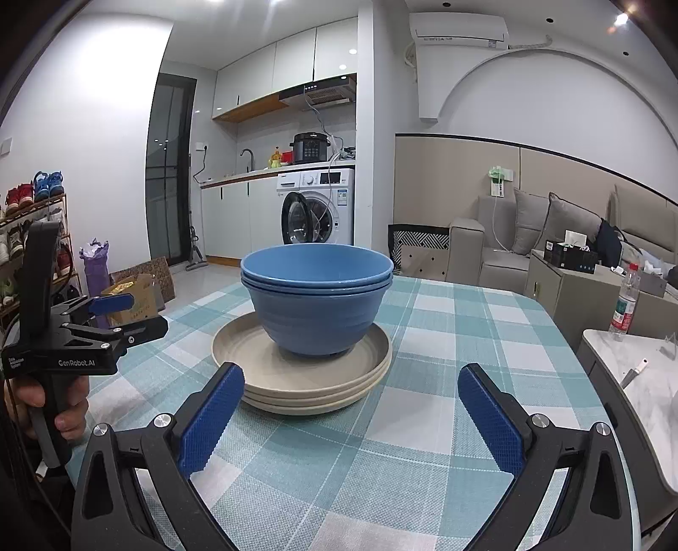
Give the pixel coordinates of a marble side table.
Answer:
(648, 382)

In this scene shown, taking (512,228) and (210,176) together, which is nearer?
(512,228)

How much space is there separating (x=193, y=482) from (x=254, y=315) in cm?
23.7

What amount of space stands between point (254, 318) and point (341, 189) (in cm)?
149.8

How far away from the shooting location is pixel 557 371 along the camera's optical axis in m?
0.258

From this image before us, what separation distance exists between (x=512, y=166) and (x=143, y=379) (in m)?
2.309

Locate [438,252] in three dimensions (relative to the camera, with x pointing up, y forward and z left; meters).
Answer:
(0.336, 2.063, -0.728)

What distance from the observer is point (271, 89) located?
1.777 metres

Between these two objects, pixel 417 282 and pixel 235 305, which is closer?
pixel 235 305

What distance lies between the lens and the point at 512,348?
0.325 meters

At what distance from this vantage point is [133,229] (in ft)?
4.201

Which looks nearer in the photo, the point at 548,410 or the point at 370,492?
the point at 370,492

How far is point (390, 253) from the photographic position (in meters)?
2.188

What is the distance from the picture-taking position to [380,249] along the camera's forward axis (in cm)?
194.1

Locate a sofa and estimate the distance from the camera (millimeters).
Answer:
(509, 237), 1626 millimeters

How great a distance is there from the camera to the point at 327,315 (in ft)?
0.753

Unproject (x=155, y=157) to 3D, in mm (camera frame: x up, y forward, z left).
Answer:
(1331, 1737, 1917)

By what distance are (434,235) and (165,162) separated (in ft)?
8.823

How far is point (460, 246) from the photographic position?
1.258m

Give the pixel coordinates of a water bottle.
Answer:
[623, 305]
